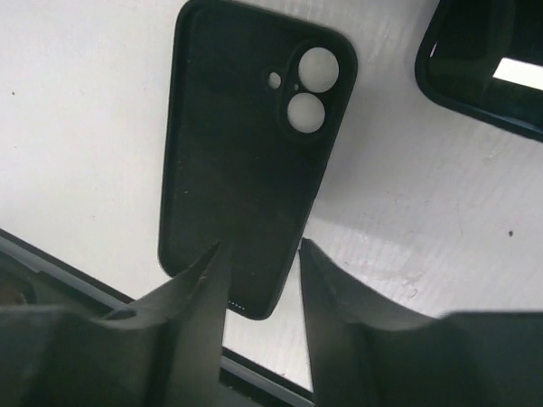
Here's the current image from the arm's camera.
### Between the surface at 190,344 and the surface at 196,226, what's the distance (cm)? Reply in plain English.
The surface at 190,344 and the surface at 196,226 are 12.4 centimeters apart.

### What's the camera-distance offset of the surface at 271,340 beyond the surface at 190,344 (cm)? Reply in plain English.
Compared with the surface at 190,344, the surface at 271,340 is farther from the lens by 14.0 centimeters.

### Depth difference? the surface at 133,78 vs. the surface at 510,144. I need it in cm. Reply in plain English.
The surface at 133,78 is farther from the camera than the surface at 510,144 by 5.0 centimeters.

### Is the surface at 528,20 further back in the scene than the surface at 445,287? (Y/N)
N

